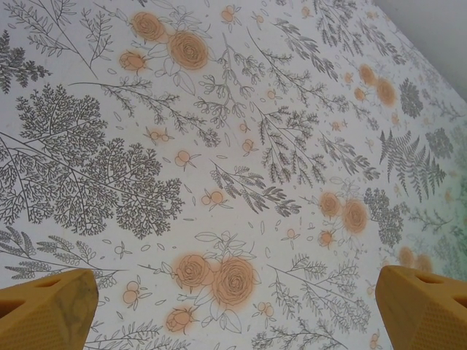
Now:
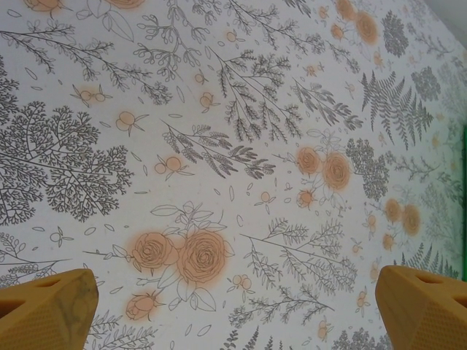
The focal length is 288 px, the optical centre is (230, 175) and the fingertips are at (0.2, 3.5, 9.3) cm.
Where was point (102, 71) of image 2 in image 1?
[169, 117]
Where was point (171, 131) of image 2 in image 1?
[217, 170]
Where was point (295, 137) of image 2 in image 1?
[319, 183]
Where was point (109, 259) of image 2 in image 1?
[158, 274]
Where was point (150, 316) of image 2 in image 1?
[185, 329]
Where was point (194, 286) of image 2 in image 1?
[224, 307]
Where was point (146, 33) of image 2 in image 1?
[204, 89]
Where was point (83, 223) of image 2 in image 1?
[141, 240]
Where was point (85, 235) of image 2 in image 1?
[141, 251]
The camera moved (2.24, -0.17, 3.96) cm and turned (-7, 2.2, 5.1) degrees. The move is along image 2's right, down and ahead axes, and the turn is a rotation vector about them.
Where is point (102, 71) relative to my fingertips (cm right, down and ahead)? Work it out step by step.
Match in image 1: (169, 117)
Lens distortion: small
Without the rotation = (169, 117) rotated by (7, -2.2, -5.1) degrees = (148, 85)
Disparity in x = 148 − 102 = 46 px
Pixels from centre = 148 − 230 = -82 px
Depth = (focal length × move right − pixels from centre × move ahead) / disparity = (288 × 2.24 − (-82) × 3.96) / 46 = (645.12 − (-324.72)) / 46 = 969.84 / 46 = 21.1 cm
Right of the camera = (x − centre x) × depth / focal length = (102 − 230) × 21.1 / 288 = -9.4 cm
Down from the camera = (y − centre y) × depth / focal length = (71 − 175) × 21.1 / 288 = -7.6 cm
From the fingertips = (right, down, depth) − fingertips = (-9.4, -7.6, 21.1) − (0.2, 3.5, 9.3) = (-9.6, -11.1, 11.8) cm
Would the fingertips close on that exact spot? no
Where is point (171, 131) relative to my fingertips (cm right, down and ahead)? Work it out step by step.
Match in image 1: (217, 170)
Lens distortion: small
Without the rotation = (217, 170) rotated by (7, -2.2, -5.1) degrees = (204, 136)
Disparity in x = 204 − 171 = 33 px
Pixels from centre = 204 − 230 = -26 px
Depth = (focal length × move right − pixels from centre × move ahead) / disparity = (288 × 2.24 − (-26) × 3.96) / 33 = (645.12 − (-102.96)) / 33 = 748.08 / 33 = 22.7 cm
Right of the camera = (x − centre x) × depth / focal length = (171 − 230) × 22.7 / 288 = -4.7 cm
Down from the camera = (y − centre y) × depth / focal length = (131 − 175) × 22.7 / 288 = -3.5 cm
From the fingertips = (right, down, depth) − fingertips = (-4.7, -3.5, 22.7) − (0.2, 3.5, 9.3) = (-4.9, -7.0, 13.4) cm
Would the fingertips close on that exact spot? no
